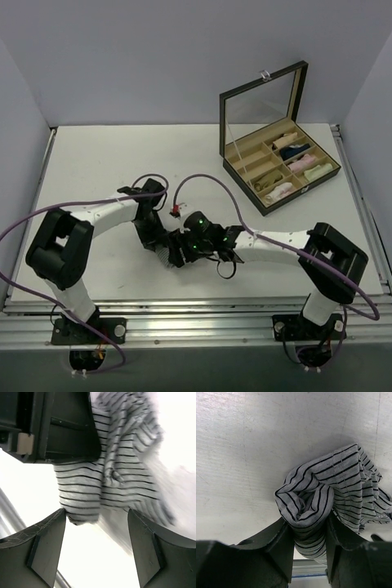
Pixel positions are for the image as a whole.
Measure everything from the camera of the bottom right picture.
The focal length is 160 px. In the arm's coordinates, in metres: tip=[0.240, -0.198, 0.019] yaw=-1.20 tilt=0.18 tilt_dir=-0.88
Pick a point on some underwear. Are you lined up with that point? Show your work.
Underwear: pixel (344, 486)
Where the gripper would land: (311, 510)
Offset right in the image ~ 0.023 m
Offset up in the image ~ 0.038 m
Image right, in the arm's axes = (cos(yaw), sin(yaw)) = (cos(-1.20), sin(-1.20)) = (0.362, -0.932)
Image up, in the arm's axes = (-sin(yaw), cos(yaw)) = (0.932, 0.362)
Move = offset right * image right + offset up * image up = 0.023 * (0.362, -0.932) + 0.038 * (0.932, 0.362) = (0.044, -0.008) m
Goal = tip + move = (0.240, -0.198) + (0.044, -0.008) = (0.284, -0.206) m
Length of the move = sqrt(0.044**2 + (-0.008)**2) = 0.045 m
Lined up (within 0.02 m)? 0.045 >= 0.02, so no
